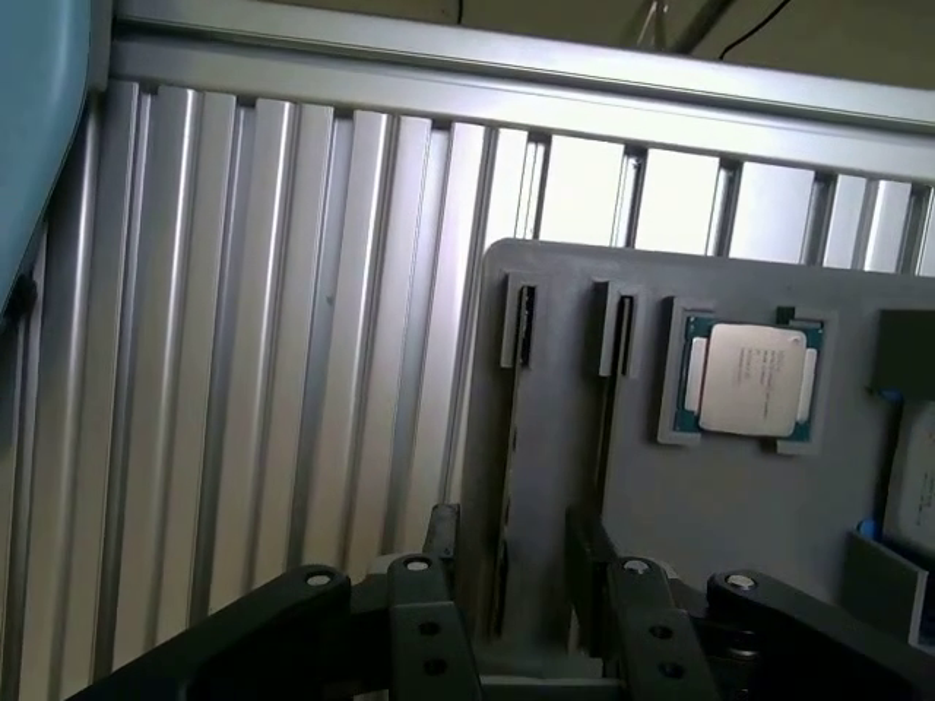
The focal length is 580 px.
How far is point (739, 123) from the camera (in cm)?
23.7
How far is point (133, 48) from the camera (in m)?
0.235
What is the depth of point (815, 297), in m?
0.232
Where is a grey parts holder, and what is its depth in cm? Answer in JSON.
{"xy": [576, 357], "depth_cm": 23.4}
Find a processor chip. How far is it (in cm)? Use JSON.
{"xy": [754, 364], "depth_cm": 22.0}
